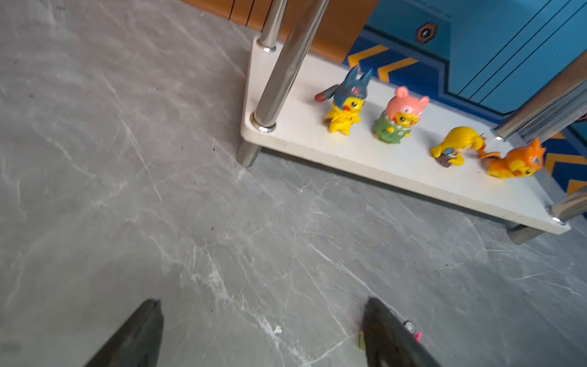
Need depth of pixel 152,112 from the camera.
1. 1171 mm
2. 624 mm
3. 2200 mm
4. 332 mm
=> 4. 332 mm
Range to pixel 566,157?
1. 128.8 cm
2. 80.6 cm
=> 2. 80.6 cm
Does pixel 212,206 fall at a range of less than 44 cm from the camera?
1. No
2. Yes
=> 2. Yes
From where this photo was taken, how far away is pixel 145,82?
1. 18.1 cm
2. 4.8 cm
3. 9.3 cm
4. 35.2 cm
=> 4. 35.2 cm
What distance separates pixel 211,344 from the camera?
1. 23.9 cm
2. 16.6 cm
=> 1. 23.9 cm
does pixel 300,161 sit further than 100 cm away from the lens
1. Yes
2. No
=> 2. No
